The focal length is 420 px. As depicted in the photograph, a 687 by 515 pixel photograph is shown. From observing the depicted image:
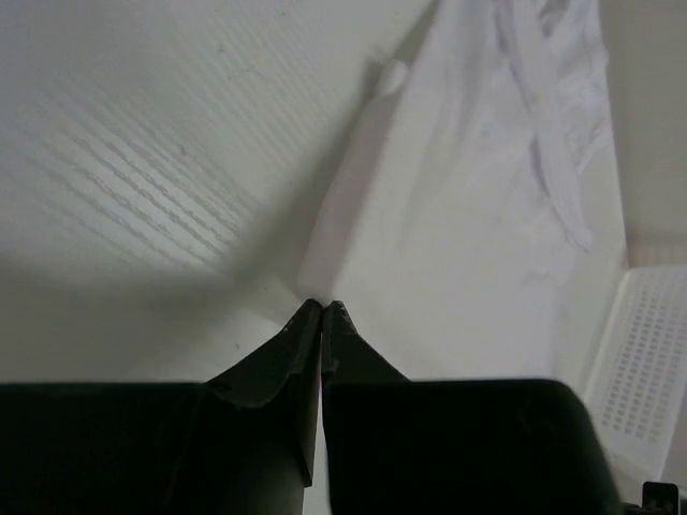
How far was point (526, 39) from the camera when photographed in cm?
28.1

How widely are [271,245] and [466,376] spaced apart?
0.209 m

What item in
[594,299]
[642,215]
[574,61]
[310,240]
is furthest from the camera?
[642,215]

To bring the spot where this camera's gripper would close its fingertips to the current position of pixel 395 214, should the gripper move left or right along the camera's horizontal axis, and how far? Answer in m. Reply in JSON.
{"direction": "right", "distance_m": 0.035}

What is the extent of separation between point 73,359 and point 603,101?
50.8 cm

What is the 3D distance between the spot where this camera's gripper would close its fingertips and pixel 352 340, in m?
0.049

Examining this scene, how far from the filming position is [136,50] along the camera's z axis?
0.116m

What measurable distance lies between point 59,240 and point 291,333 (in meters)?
0.067

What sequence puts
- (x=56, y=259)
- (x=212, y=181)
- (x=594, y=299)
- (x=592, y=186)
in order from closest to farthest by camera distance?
(x=56, y=259) < (x=212, y=181) < (x=592, y=186) < (x=594, y=299)

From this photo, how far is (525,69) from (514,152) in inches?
2.25

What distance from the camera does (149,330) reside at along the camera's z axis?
13.3cm

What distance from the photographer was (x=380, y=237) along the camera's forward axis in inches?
8.13

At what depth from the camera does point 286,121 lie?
0.156 meters

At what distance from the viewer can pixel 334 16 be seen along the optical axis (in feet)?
0.535

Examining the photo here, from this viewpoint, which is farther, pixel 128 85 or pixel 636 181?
pixel 636 181

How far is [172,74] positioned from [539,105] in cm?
28.7

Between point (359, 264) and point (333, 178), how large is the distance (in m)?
0.044

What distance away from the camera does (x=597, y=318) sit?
583mm

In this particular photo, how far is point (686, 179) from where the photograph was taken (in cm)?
52.5

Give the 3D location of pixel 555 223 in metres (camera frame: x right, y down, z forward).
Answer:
(0.205, -0.037, 0.388)

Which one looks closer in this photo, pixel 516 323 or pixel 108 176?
pixel 108 176

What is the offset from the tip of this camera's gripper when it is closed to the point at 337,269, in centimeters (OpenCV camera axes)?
(0.6, -1.4, 4.0)

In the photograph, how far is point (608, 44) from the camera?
0.425m

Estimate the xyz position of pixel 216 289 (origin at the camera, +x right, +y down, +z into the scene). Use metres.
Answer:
(-0.042, 0.009, 0.148)

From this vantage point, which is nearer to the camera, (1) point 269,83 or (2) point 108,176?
(2) point 108,176

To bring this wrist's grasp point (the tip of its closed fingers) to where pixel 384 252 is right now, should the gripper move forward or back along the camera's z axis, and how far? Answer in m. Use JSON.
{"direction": "forward", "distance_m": 0.062}

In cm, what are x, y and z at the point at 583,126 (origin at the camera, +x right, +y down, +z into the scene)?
(23.7, -13.1, 39.6)
